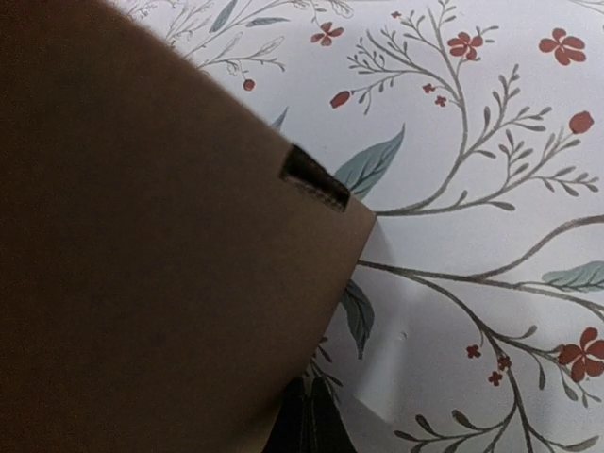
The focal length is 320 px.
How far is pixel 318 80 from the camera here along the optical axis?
11.8 cm

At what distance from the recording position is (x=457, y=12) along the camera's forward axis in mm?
92

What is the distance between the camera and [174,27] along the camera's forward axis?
19.3cm

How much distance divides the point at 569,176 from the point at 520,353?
5.1 cm

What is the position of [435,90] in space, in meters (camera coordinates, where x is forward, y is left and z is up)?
(0.093, -0.043, 0.044)

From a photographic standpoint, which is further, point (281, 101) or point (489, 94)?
point (281, 101)

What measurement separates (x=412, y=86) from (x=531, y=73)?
42mm

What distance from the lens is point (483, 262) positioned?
3.11 inches

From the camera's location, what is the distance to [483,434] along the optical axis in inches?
2.69

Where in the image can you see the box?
[142, 237]

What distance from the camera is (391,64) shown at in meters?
0.10

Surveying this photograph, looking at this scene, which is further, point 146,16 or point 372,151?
point 146,16

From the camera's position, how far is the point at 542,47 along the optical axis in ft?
0.25

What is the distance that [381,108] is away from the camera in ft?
0.34

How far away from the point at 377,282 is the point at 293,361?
0.113ft

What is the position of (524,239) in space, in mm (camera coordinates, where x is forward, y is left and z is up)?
(74, -61, -4)

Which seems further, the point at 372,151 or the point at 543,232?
the point at 372,151

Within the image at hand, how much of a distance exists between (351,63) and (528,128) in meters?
0.07
